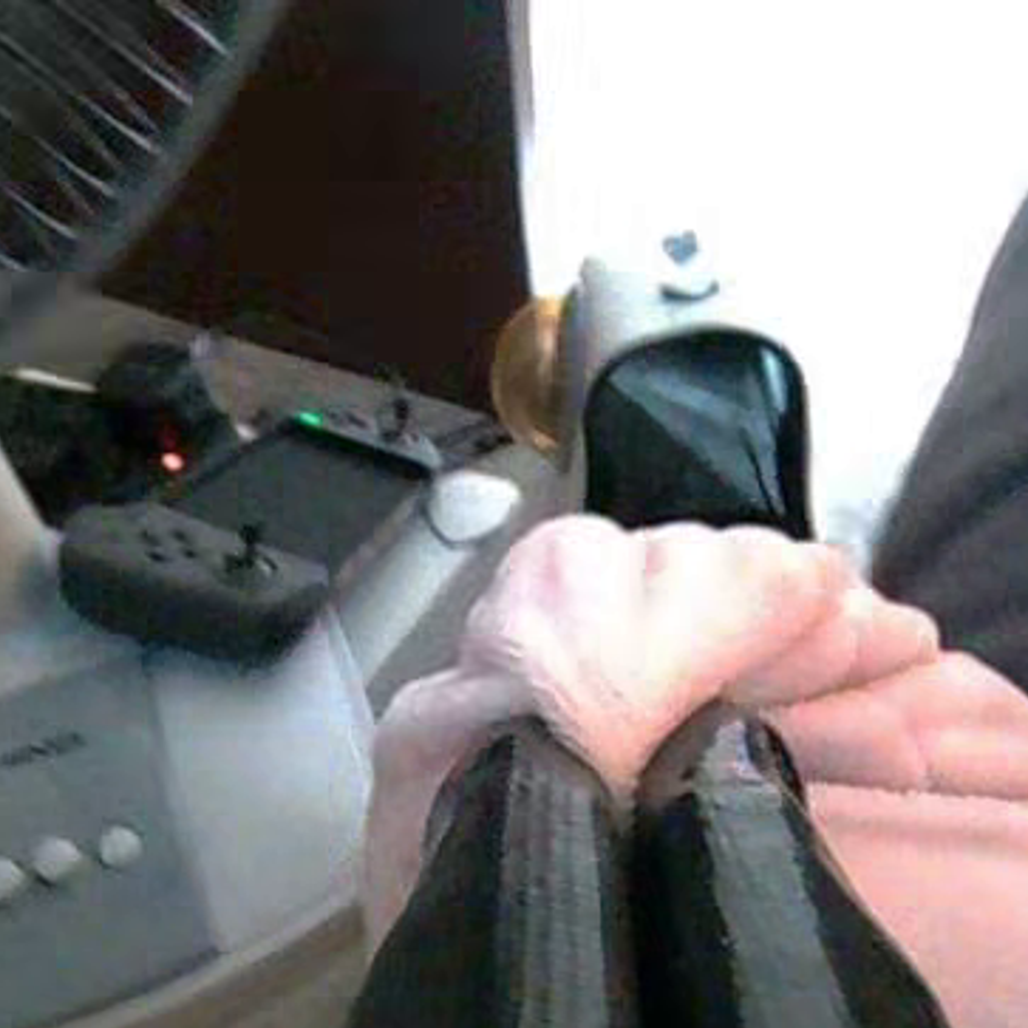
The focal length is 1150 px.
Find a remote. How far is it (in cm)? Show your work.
Location: (185, 576)
Endpoints: (57, 545), (312, 620)
Apparent size = sqrt((312 - 57)^2 + (620 - 545)^2) = 266 px
Actual size ≈ 9.4 cm
Depth = focal length * actual size / apparent size = 1150 * 9.4 / 266 = 40.6 cm
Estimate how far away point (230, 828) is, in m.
0.38
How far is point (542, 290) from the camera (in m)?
1.05
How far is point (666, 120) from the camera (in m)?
0.96
